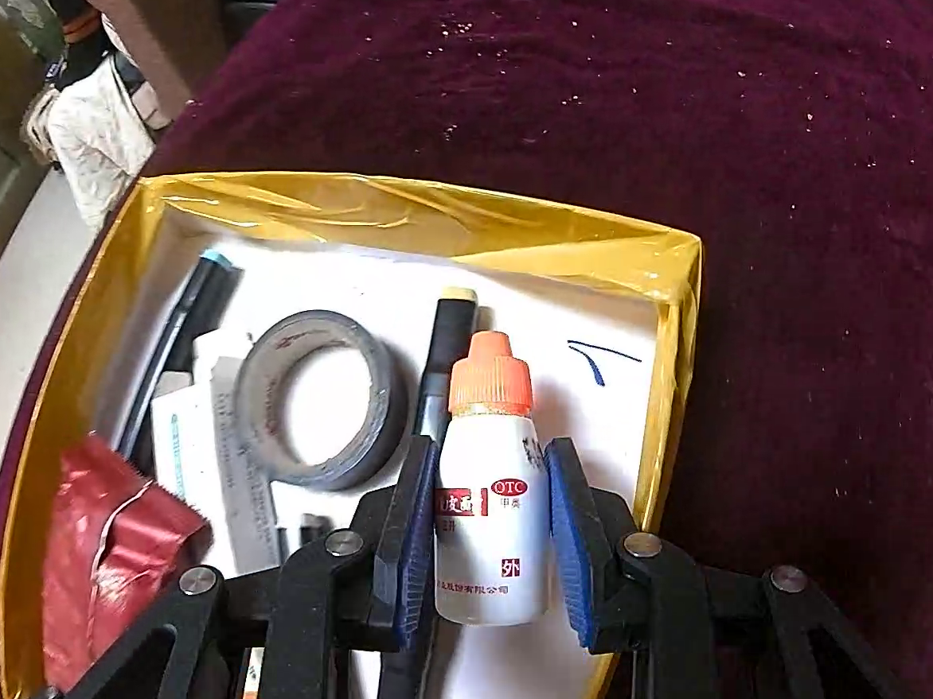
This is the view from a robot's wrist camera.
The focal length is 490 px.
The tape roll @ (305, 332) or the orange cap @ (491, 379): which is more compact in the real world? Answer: The orange cap
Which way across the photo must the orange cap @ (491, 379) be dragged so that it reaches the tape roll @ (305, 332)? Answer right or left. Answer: Left
